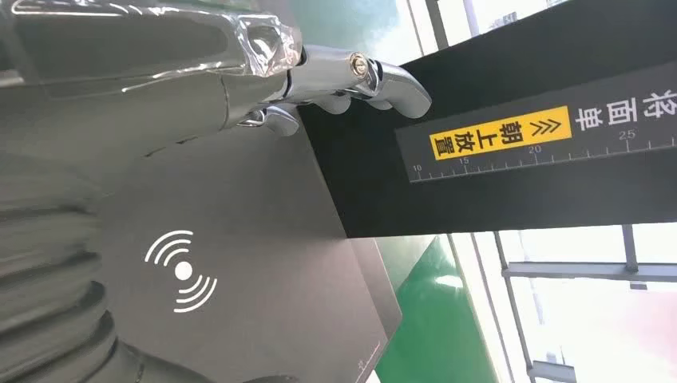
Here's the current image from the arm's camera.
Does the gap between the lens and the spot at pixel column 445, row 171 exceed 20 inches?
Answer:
Nope.
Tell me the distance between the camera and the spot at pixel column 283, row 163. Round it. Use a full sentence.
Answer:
The estimated depth of the spot at pixel column 283, row 163 from the camera is 11 inches.
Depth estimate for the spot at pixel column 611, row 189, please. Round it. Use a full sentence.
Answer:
From the look of it, the spot at pixel column 611, row 189 is 7 inches from the camera.
